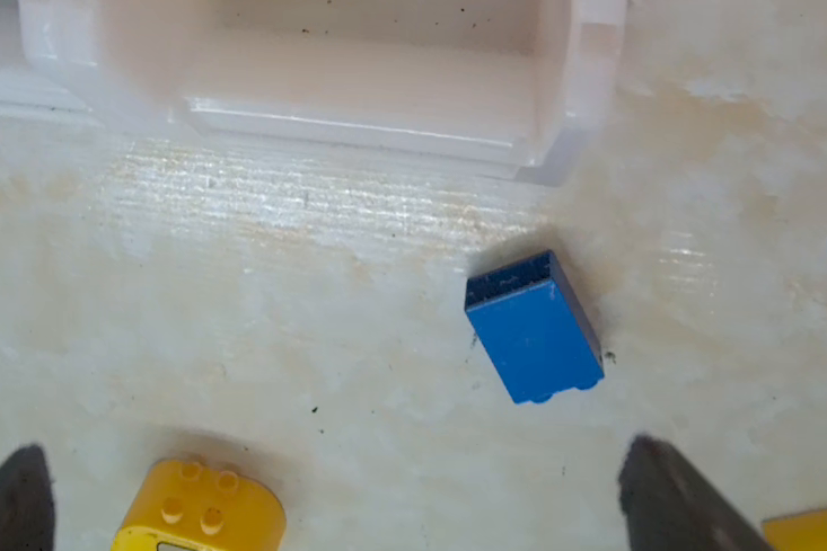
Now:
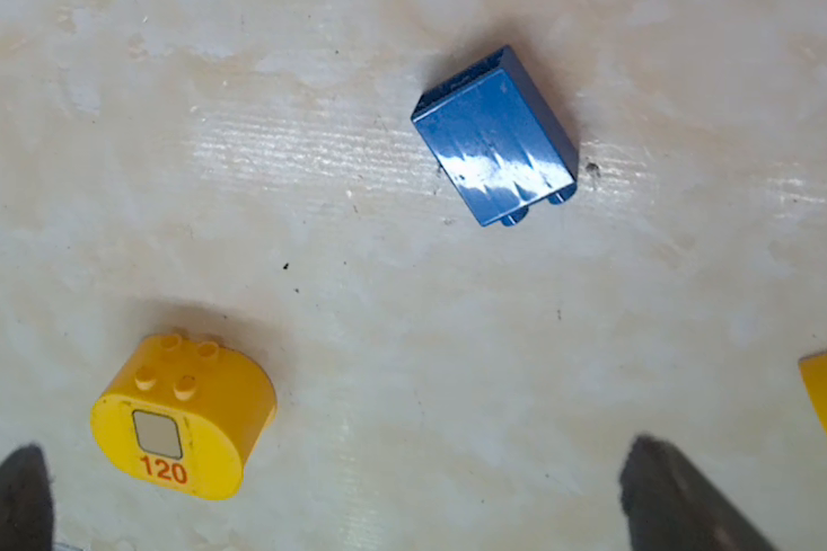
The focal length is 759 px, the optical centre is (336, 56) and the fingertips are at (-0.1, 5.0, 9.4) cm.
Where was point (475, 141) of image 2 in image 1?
[520, 332]
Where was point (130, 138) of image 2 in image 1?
[176, 284]
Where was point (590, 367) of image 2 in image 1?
[586, 516]
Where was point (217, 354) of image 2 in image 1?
[237, 484]
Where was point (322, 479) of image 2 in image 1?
out of view
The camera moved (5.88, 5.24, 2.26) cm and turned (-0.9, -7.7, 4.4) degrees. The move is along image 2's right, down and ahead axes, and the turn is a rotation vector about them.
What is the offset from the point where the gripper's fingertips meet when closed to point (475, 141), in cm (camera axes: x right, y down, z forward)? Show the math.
In image 1: (520, 332)
Lens distortion: small
With the camera's turn undone = (520, 332) rotated by (0.9, 7.7, -4.4) degrees = (652, 311)
Disparity in x = 652 − 475 = 177 px
Pixels from centre = 652 − 336 = 316 px
Depth = (focal length × move right − pixels from centre × move ahead) / disparity = (759 × 5.88 − 316 × 2.26) / 177 = (4462.92 − 714.16) / 177 = 3748.76 / 177 = 21.2 cm
Right of the camera ≈ 3.9 cm
Down from the camera ≈ 2.2 cm
Offset = (right, down, depth) − fingertips = (3.9, 2.2, 21.2) − (-0.1, 5.0, 9.4) = (4.0, -2.8, 11.8) cm
Between the fingers? no
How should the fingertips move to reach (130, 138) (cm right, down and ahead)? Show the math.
In image 1: (176, 284)
Lens distortion: small
With the camera's turn undone = (176, 284) rotated by (0.9, 7.7, -4.4) degrees = (298, 275)
Disparity in x = 298 − 130 = 168 px
Pixels from centre = 298 − 336 = -38 px
Depth = (focal length × move right − pixels from centre × move ahead) / disparity = (759 × 5.88 − (-38) × 2.26) / 168 = (4462.92 − (-85.88)) / 168 = 4548.8 / 168 = 27.1 cm
Right of the camera ≈ -7.4 cm
Down from the camera ≈ 2.7 cm
Offset = (right, down, depth) − fingertips = (-7.4, 2.7, 27.1) − (-0.1, 5.0, 9.4) = (-7.3, -2.3, 17.7) cm
Between the fingers? no
